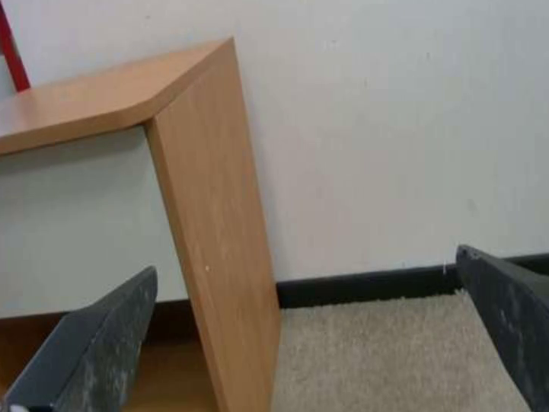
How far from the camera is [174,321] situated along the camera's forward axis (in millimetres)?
745

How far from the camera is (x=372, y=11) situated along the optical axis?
2.039ft

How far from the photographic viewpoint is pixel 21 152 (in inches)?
14.63

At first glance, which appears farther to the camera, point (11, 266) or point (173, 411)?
point (173, 411)

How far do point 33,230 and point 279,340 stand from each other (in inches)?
18.97

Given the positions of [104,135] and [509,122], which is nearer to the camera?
[104,135]

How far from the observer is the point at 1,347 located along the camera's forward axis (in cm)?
56.2

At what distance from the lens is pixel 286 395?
2.164 ft

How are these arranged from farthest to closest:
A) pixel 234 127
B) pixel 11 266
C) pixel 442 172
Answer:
1. pixel 442 172
2. pixel 234 127
3. pixel 11 266

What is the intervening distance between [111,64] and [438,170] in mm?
625

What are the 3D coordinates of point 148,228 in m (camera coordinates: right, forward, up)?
(-0.130, 0.384, -0.017)

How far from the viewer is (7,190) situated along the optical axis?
0.392m

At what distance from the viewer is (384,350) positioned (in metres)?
0.694

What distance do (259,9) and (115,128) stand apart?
0.381m

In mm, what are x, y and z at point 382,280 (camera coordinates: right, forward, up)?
(231, 787, -120)

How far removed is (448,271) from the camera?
2.500 ft

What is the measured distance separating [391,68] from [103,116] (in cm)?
48.8

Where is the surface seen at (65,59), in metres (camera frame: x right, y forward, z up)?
(-0.388, 0.702, 0.203)

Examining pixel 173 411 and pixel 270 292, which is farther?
pixel 270 292

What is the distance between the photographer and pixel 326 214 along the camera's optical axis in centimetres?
75.3

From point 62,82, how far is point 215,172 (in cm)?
36.5

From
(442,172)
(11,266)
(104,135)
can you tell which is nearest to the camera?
(104,135)

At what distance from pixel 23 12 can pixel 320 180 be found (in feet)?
1.929
